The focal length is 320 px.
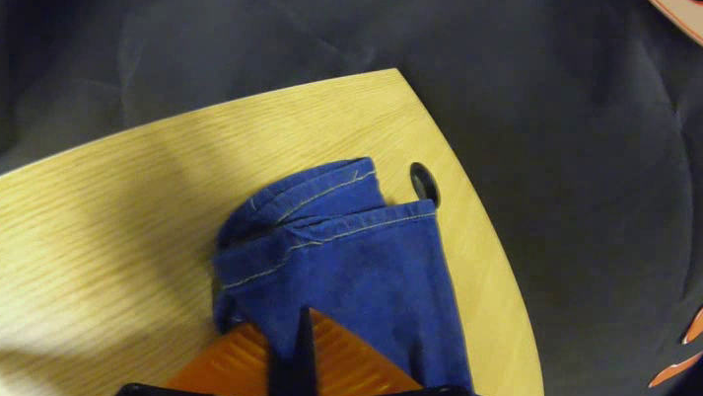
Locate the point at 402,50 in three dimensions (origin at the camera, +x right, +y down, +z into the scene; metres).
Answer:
(0.082, -0.233, 0.402)

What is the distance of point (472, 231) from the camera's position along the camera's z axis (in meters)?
0.398

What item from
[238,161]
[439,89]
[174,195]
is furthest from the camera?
[439,89]

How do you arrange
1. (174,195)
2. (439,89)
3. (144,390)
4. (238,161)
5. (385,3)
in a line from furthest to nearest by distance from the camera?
(439,89), (385,3), (238,161), (174,195), (144,390)

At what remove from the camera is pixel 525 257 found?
468mm

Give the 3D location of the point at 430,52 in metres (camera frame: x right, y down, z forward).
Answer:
(0.120, -0.225, 0.391)

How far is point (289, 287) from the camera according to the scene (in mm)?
136

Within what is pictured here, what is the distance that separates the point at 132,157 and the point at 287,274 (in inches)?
3.63

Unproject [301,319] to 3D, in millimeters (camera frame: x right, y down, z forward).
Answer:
(-20, 61, 129)

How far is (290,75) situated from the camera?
1.381ft

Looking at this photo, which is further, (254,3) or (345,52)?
(345,52)

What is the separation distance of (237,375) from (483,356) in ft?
1.114

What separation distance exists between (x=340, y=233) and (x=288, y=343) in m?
0.070

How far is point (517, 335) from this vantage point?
16.87 inches

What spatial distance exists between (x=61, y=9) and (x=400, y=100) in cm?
47.2

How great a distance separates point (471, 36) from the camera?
0.348 metres

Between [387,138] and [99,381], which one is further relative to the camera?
[387,138]

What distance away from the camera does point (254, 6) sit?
323 millimetres

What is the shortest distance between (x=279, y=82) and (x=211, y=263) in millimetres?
377

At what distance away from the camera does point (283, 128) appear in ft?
0.646

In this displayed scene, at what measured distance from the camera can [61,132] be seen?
0.377 m

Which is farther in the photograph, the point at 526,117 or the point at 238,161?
the point at 526,117

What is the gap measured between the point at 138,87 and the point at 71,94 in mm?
129
